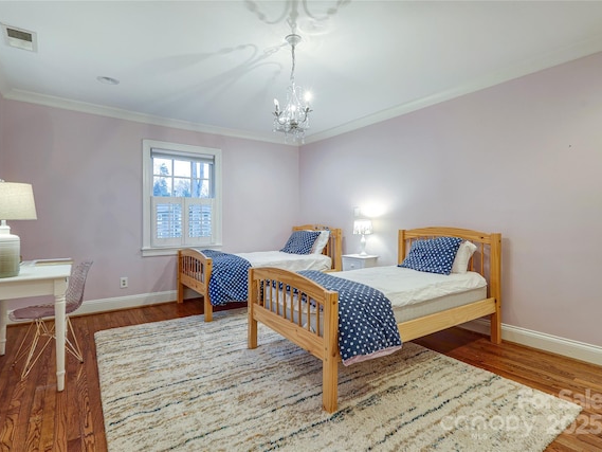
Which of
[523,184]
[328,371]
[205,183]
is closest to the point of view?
[328,371]

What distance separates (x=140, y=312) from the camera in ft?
12.7

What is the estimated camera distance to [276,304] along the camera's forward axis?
2.51 m

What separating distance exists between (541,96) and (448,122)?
825 mm

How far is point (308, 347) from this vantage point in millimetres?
2122

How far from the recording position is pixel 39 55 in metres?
2.61

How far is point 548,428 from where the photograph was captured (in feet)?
6.06

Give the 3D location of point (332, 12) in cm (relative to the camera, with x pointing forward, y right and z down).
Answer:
(214, 20, -139)

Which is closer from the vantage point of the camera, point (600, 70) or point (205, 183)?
point (600, 70)

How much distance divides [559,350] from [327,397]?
218 cm

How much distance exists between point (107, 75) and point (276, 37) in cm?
175

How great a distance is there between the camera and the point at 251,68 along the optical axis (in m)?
2.89

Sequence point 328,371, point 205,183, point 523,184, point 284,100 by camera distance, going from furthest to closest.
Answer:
point 205,183 → point 284,100 → point 523,184 → point 328,371

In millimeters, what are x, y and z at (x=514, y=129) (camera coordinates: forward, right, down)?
(3072, 1949, -881)

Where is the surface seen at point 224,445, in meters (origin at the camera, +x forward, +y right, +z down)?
(1.65, -0.39, 1.11)

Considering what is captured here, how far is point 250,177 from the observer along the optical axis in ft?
16.7

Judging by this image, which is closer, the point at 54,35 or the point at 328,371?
the point at 328,371

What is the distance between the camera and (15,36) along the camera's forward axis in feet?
7.67

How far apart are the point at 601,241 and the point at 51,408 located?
4.00 metres

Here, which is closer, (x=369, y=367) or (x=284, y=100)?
(x=369, y=367)

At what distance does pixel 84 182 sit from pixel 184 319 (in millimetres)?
2015

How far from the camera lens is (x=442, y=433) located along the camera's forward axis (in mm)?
1773

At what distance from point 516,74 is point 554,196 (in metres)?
1.14
